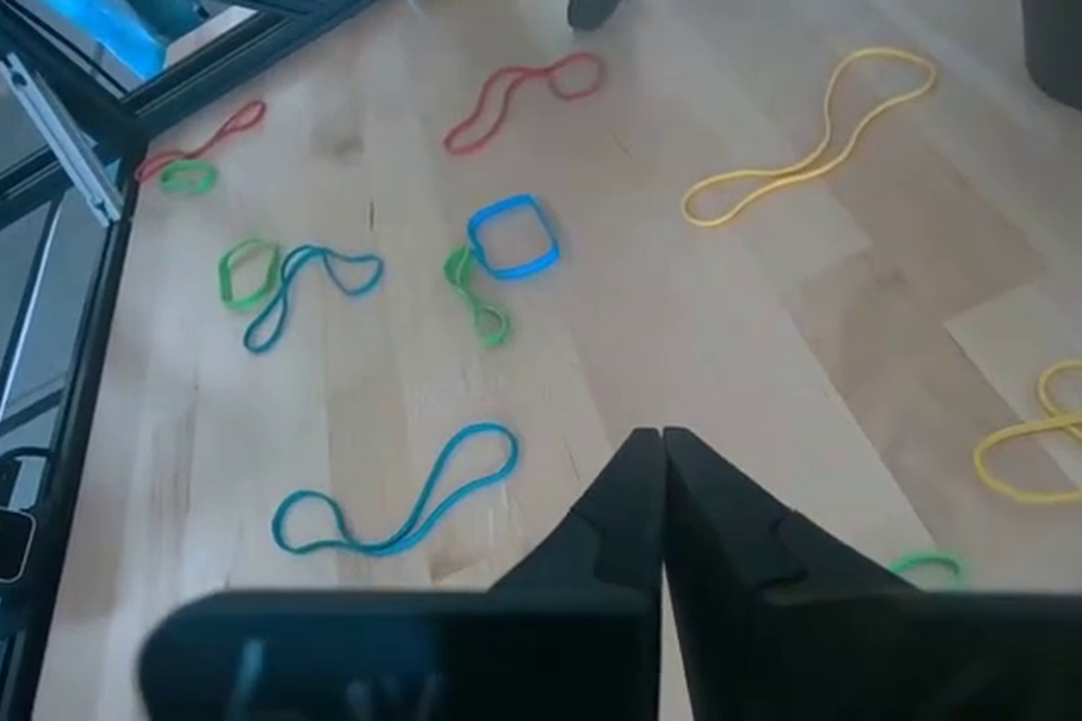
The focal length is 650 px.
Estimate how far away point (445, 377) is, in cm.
33.5
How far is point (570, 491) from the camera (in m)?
0.278
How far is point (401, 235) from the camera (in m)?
0.407
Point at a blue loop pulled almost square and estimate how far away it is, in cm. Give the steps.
Pixel: (521, 201)
Opposite edges: (475, 258), (548, 221)
Apparent size = sqrt((548 - 475)^2 + (258 - 221)^2) = 82 px
Physical size: about 4.7 cm
Distance = focal length * physical size / apparent size = 650 * 4.7 / 82 = 37.3 cm
